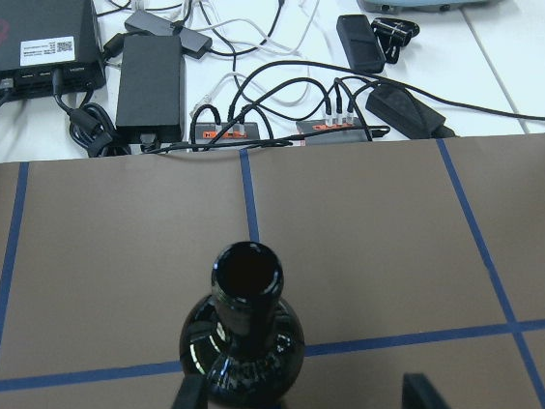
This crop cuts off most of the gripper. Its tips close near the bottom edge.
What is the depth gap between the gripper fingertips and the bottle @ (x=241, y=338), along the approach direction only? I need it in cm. 4.4 cm
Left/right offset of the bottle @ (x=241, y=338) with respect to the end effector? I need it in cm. 2.5 cm to the left
